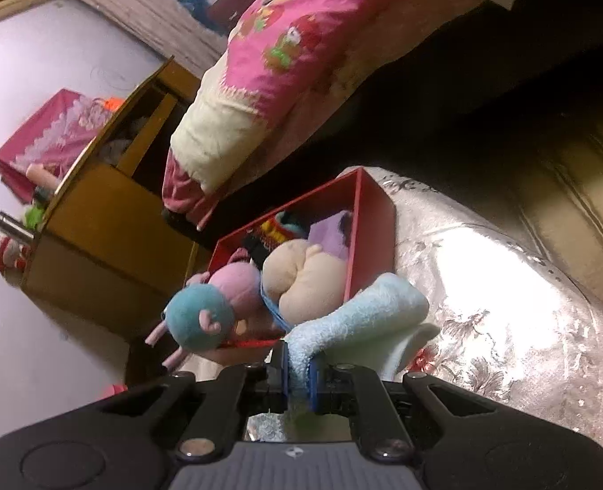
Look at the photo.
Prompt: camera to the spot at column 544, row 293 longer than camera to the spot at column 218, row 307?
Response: No.

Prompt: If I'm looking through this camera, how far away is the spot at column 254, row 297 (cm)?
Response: Approx. 38.6 cm.

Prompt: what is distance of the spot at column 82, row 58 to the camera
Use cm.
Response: Approx. 167.9 cm.

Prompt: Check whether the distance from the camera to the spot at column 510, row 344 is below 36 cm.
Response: Yes.

